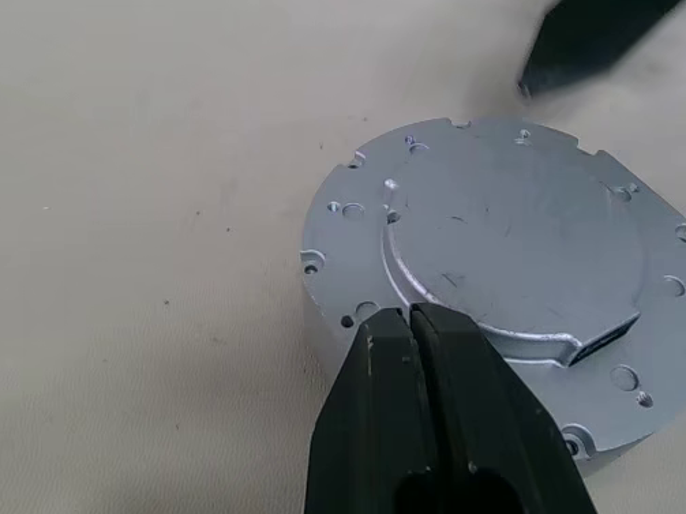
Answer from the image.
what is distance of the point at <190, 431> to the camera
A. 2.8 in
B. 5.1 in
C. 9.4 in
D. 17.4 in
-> B
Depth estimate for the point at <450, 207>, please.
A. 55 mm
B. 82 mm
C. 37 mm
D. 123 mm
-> D
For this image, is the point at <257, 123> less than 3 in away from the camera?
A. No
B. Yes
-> A
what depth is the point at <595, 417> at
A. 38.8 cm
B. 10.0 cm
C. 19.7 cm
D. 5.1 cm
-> B
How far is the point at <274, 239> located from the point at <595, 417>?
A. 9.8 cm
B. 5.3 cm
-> A
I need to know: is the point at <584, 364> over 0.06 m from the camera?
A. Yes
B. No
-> A
